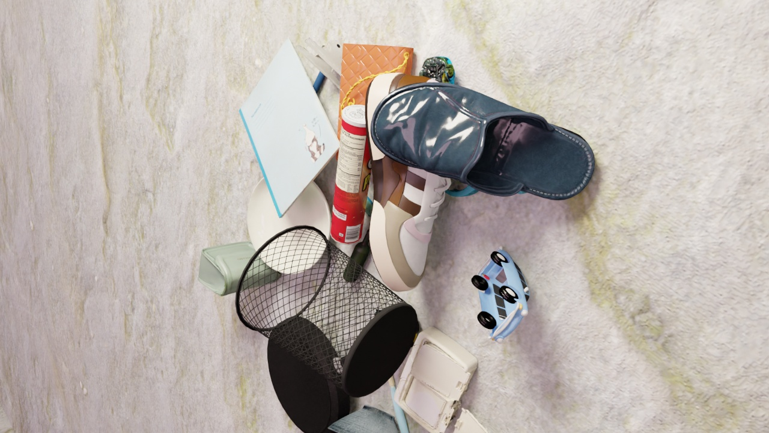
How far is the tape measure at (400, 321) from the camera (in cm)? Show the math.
Edge pixels: (377, 313), (414, 342)
True span across the line of sight ≈ 7.3 cm
Span in pixels = √((414 − 377)² + (342 − 313)²) = 47 px
Focal length ≈ 550 px
Distance = focal length × true span / span in pixels = 550 × 7.3 / 47 = 85.4 cm
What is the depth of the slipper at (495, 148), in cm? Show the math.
Edge pixels: (376, 105), (590, 180)
True span across the line of sight ≈ 25.7 cm
Span in pixels = √((590 − 376)² + (180 − 105)²) = 227 px
Distance = focal length × true span / span in pixels = 550 × 25.7 / 227 = 62.3 cm
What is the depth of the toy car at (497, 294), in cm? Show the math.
Edge pixels: (500, 248), (500, 341)
True span across the line of sight ≈ 11.3 cm
Span in pixels = 341 − 248 = 93 px
Distance = focal length × true span / span in pixels = 550 × 11.3 / 93 = 66.8 cm
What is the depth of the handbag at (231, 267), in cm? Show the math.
Edge pixels: (201, 252), (279, 275)
True span across the line of sight ≈ 15.2 cm
Span in pixels = √((279 − 201)² + (275 − 252)²) = 81 px
Distance = focal length × true span / span in pixels = 550 × 15.2 / 81 = 103.2 cm
